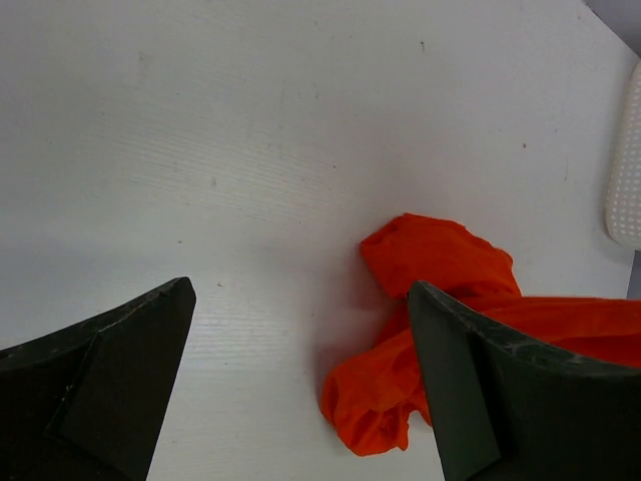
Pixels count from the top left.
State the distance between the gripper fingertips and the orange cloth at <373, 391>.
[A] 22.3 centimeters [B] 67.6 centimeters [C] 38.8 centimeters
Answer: A
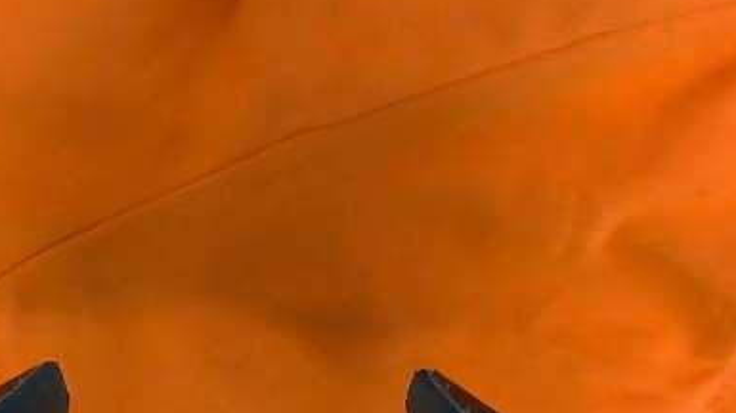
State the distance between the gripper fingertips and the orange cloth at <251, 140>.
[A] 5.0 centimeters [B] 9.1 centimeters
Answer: A
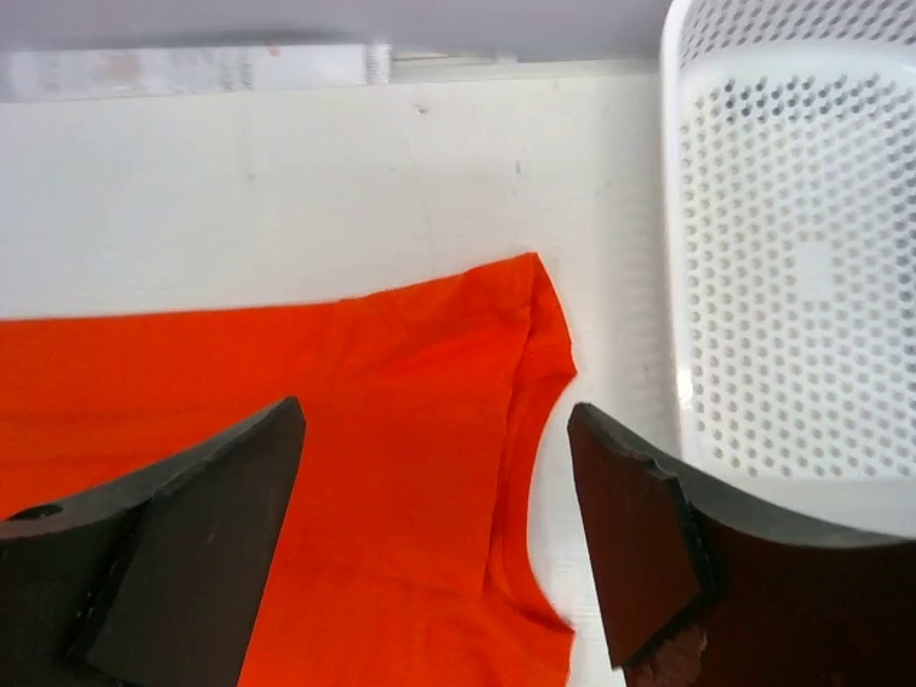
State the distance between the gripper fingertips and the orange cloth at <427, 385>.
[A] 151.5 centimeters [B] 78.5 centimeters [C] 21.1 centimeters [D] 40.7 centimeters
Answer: C
